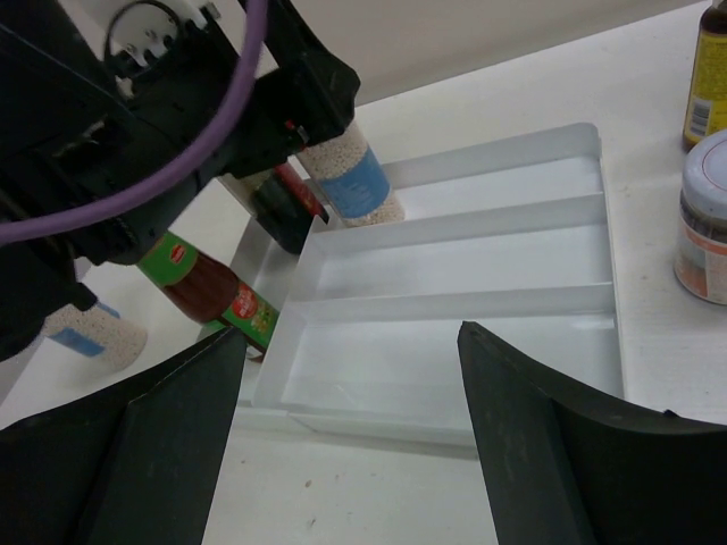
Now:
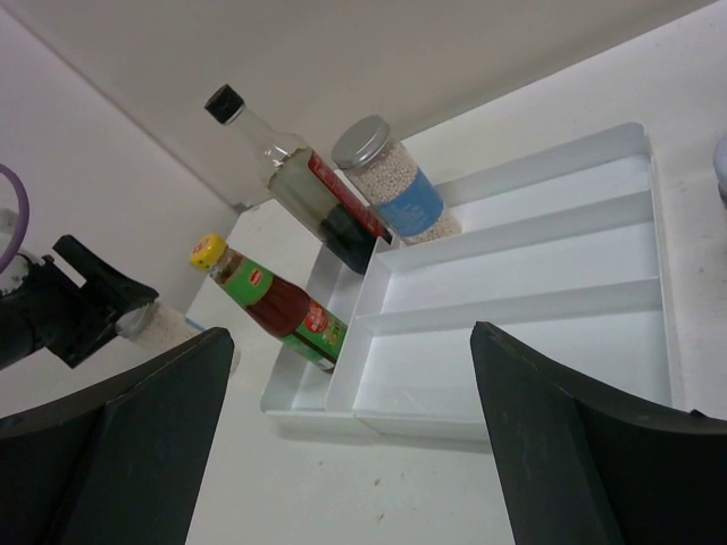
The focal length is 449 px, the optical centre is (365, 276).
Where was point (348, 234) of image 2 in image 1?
[282, 209]
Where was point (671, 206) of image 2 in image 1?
[617, 210]
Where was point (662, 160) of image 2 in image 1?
[609, 164]
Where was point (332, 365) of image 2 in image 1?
[260, 354]
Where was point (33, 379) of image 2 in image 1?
out of view
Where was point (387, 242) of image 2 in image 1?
[324, 221]
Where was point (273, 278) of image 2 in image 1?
[197, 255]
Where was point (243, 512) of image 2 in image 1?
hidden
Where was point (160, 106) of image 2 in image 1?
hidden
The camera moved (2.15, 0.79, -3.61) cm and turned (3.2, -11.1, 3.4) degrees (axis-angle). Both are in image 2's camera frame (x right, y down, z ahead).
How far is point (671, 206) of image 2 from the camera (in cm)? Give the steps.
In image 1: (617, 210)
Lens distortion: small
Without the rotation = (617, 210) rotated by (-3.2, 11.1, -3.4) degrees = (740, 208)
Parallax in x = 740 - 671 = 69 px
Pixels from centre = 740 - 365 = 375 px
Depth = (focal length · move right - pixels from centre · move ahead) / parallax = (449 · 2.15 - 375 · (-3.61)) / 69 = (965.35 - (-1353.75)) / 69 = 2319.1 / 69 = 33.6 cm
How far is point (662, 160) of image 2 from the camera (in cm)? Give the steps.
In image 1: (609, 164)
Lens distortion: small
Without the rotation = (609, 164) rotated by (-3.2, 11.1, -3.4) degrees = (724, 158)
Parallax in x = 724 - 662 = 62 px
Pixels from centre = 724 - 365 = 359 px
Depth = (focal length · move right - pixels from centre · move ahead) / parallax = (449 · 2.15 - 359 · (-3.61)) / 62 = (965.35 - (-1295.99)) / 62 = 2261.34 / 62 = 36.5 cm
